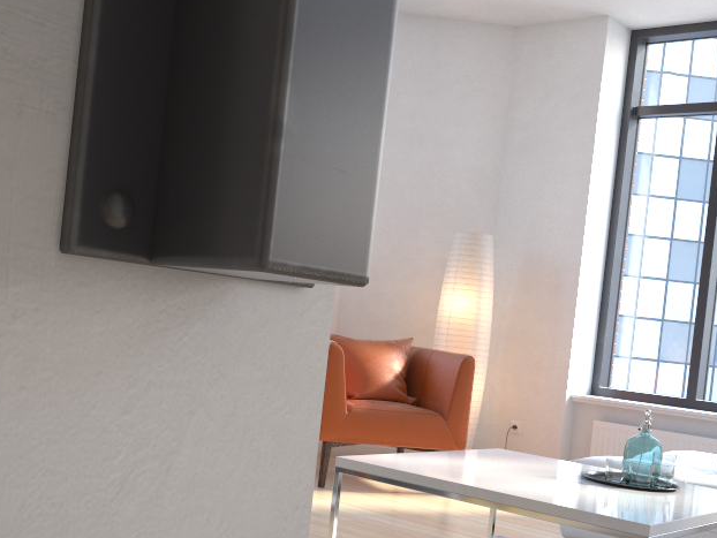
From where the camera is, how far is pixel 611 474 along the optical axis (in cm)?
352

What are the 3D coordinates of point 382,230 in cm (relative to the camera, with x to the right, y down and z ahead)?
(15, -25, 691)

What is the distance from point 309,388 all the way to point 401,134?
662cm

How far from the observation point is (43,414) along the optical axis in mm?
310

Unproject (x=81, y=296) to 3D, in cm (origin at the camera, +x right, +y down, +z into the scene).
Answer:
(-9, 1, 32)

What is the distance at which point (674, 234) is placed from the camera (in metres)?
6.74

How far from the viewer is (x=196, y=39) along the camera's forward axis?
331 millimetres

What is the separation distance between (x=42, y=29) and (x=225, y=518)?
19 cm

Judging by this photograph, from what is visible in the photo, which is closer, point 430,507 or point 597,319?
point 430,507

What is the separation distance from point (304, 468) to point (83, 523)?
110mm

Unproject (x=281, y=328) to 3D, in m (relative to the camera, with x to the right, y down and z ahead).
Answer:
(-0.03, 0.02, 0.39)

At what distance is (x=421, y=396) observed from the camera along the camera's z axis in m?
6.02

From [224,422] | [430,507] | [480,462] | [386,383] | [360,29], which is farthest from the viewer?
[386,383]

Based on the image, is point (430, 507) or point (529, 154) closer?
point (430, 507)

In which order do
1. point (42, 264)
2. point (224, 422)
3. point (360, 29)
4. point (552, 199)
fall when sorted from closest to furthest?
1. point (42, 264)
2. point (360, 29)
3. point (224, 422)
4. point (552, 199)

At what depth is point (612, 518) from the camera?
2843mm

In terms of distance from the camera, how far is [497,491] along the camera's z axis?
307cm

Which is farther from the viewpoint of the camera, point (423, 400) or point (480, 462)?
point (423, 400)

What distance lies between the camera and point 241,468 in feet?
1.25

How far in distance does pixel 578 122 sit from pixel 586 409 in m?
1.83

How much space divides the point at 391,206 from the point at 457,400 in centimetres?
171

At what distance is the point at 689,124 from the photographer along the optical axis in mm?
6769

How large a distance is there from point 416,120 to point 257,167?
675cm
